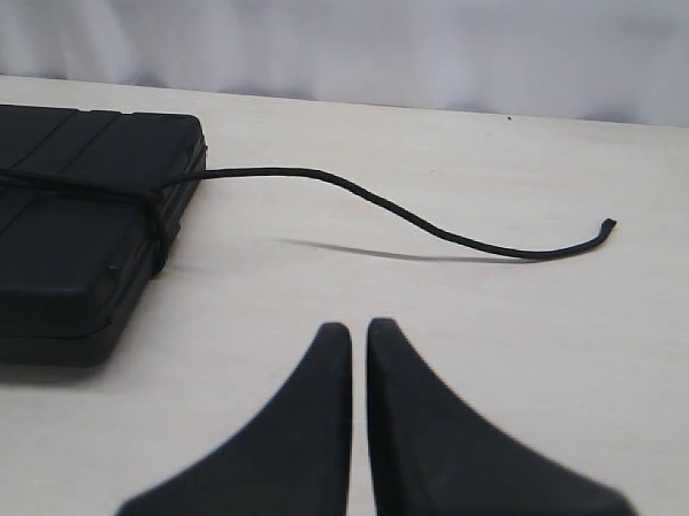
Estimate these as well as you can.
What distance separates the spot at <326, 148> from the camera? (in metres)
0.606 metres.
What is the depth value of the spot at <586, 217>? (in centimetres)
51.8 centimetres.
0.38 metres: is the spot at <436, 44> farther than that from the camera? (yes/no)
Yes.
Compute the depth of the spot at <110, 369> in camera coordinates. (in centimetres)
34.9 centimetres.
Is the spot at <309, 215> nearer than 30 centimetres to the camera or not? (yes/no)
No.
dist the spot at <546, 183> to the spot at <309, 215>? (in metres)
0.245 metres.
